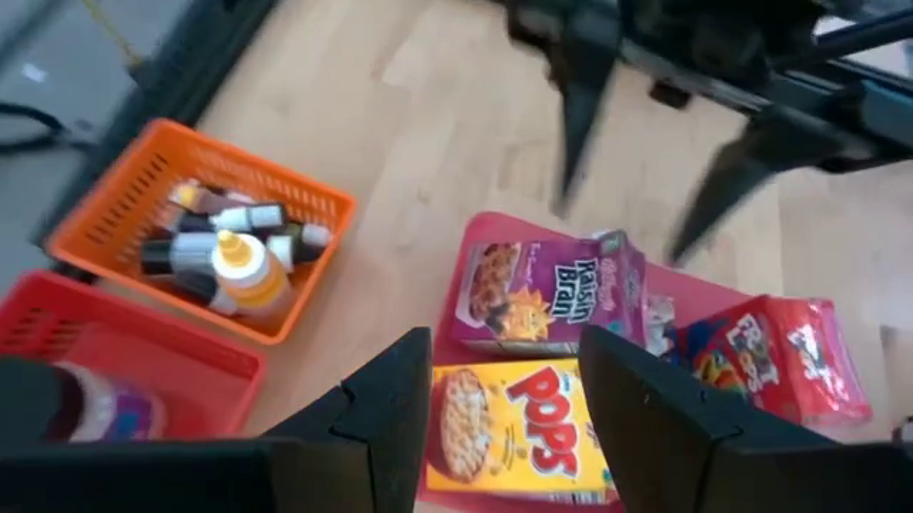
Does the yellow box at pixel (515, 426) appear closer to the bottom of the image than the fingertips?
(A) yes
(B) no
A
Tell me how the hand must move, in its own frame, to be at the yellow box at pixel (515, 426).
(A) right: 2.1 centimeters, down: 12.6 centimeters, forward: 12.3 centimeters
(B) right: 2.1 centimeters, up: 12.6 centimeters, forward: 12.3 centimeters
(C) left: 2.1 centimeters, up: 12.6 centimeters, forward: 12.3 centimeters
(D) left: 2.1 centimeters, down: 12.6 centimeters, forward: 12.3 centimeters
A
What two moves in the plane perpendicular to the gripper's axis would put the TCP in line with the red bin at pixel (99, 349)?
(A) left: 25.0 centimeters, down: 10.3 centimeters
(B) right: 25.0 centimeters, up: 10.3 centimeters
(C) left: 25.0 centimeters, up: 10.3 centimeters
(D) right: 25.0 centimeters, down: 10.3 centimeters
A
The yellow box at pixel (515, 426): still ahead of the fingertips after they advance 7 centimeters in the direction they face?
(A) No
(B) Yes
B
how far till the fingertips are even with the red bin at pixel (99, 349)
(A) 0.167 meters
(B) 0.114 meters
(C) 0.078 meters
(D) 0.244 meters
A
